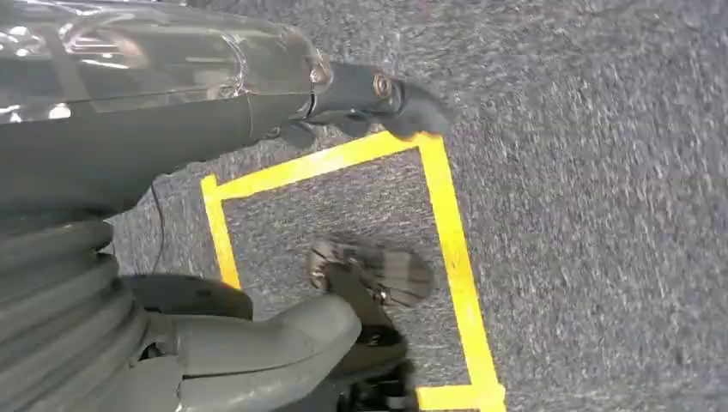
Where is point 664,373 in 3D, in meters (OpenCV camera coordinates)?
(0.455, 0.256, 0.561)

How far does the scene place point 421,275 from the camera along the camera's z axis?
2.163 ft

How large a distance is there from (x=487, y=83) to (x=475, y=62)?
0.05m

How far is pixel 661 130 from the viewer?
58.9 cm

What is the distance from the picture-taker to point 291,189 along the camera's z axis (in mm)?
739

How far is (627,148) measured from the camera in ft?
1.97

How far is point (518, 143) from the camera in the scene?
2.104 feet

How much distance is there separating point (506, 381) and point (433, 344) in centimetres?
13.1

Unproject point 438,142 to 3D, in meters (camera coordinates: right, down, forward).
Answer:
(0.124, -0.119, 0.676)

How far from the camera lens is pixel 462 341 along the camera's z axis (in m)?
0.64

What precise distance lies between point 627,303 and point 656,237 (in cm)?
11.4

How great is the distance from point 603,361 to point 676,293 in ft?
0.51

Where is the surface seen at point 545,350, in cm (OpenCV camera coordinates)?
(29.0, 23.7, 60.5)

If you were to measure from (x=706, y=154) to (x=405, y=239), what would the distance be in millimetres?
496

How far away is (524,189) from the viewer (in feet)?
2.08

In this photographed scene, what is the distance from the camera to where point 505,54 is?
0.66 m

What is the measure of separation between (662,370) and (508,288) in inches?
9.92

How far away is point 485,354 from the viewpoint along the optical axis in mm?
627
